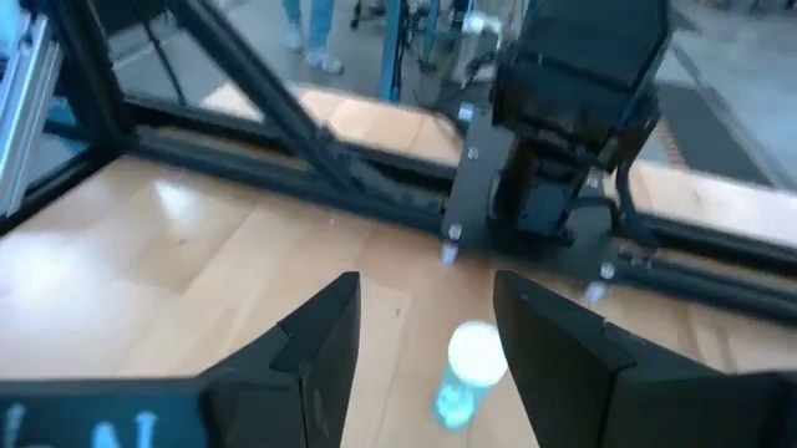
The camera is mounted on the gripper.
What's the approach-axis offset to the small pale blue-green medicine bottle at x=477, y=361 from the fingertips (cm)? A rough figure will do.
4cm
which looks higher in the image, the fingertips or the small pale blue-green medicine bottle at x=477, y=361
The fingertips
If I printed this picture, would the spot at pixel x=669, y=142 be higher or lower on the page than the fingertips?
Higher
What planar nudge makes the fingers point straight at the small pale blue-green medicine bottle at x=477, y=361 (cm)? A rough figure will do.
Right: 2cm, then down: 6cm
